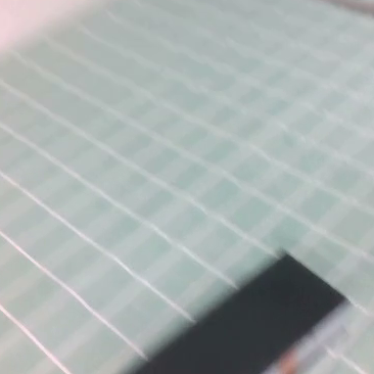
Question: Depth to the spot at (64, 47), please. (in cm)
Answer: 79.9 cm

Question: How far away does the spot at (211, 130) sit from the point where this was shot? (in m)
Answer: 0.647 m

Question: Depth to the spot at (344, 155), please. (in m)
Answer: 0.598 m

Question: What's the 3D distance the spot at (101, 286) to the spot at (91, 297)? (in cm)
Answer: 1.3 cm

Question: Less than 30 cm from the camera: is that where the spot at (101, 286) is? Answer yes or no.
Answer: No

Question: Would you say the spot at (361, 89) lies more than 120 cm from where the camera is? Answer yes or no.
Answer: No

